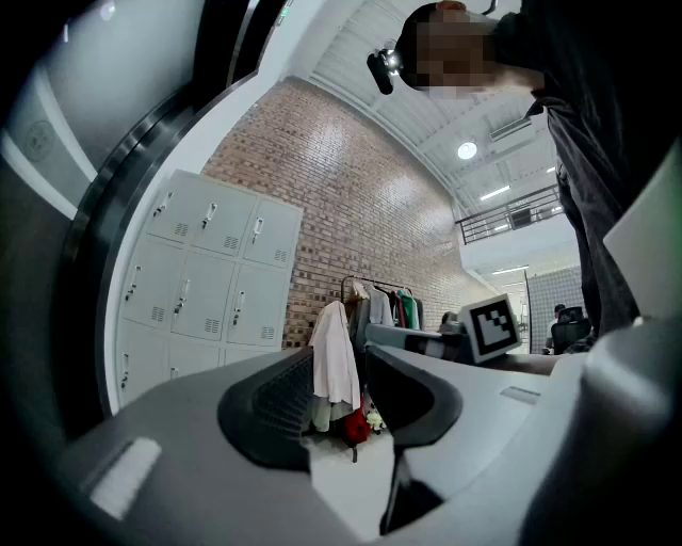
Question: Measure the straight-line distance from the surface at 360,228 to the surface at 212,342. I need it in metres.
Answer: 1.77

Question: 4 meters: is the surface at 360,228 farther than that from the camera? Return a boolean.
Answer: false

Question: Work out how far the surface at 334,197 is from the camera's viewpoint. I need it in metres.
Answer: 1.80

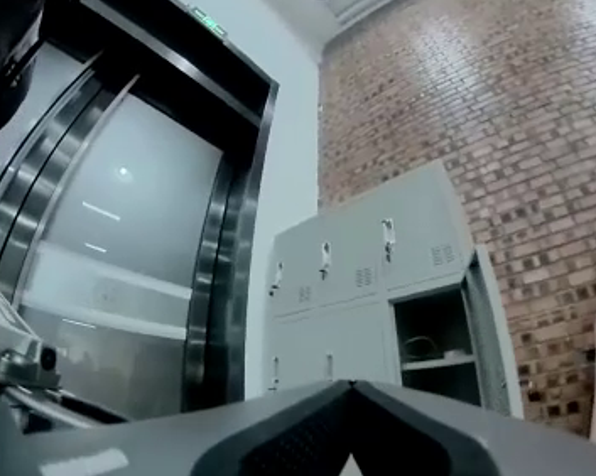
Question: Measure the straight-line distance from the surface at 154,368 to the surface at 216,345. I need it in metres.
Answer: 0.29

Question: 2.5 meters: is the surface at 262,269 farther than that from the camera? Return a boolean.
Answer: false

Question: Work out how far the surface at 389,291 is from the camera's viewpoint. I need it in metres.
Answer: 0.79

